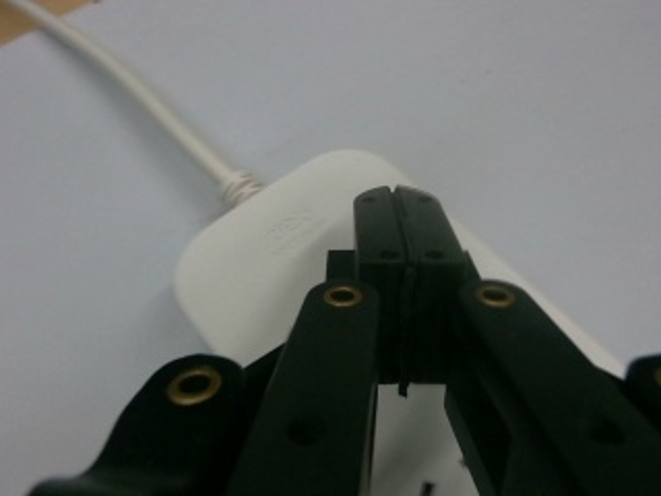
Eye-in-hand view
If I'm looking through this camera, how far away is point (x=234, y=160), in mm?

Maybe 171 mm.

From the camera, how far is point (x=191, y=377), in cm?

The camera is 6.4 cm from point (x=191, y=377).

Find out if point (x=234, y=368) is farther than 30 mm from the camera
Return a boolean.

True

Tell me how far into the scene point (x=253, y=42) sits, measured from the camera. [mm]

Maybe 207 mm.

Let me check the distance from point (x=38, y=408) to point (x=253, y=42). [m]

Just about 0.166 m.

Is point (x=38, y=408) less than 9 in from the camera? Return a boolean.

True

